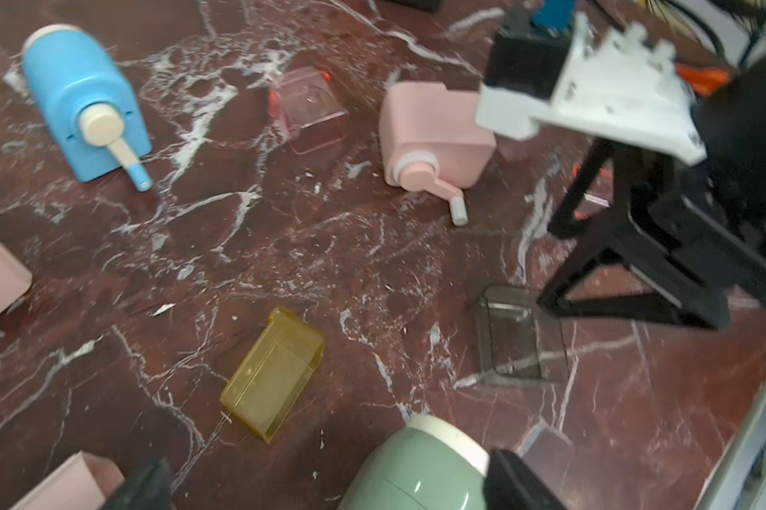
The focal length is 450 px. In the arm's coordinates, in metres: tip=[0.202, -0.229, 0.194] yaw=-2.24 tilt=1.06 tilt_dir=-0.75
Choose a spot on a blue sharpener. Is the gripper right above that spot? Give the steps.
Blue sharpener: at (75, 79)
Where the gripper would land: (284, 508)
Gap right in the picture: about -0.147 m
Gap up in the picture: about 0.213 m
Picture right, in the arm's axes = (cos(yaw), sin(yaw)) = (cos(-2.24), sin(-2.24)) = (-0.620, -0.784)
Picture up, in the arm's axes = (-sin(yaw), cos(yaw)) = (0.784, -0.620)
Move = gap right * picture right + gap up * picture up = -0.147 * (-0.620, -0.784) + 0.213 * (0.784, -0.620) = (0.258, -0.017) m
Goal = tip + move = (0.202, -0.229) + (0.258, -0.017) = (0.460, -0.246) m
Length of the move = sqrt(0.258^2 + (-0.017)^2) = 0.259 m
Lined up (within 0.02 m)? 0.259 >= 0.02, so no
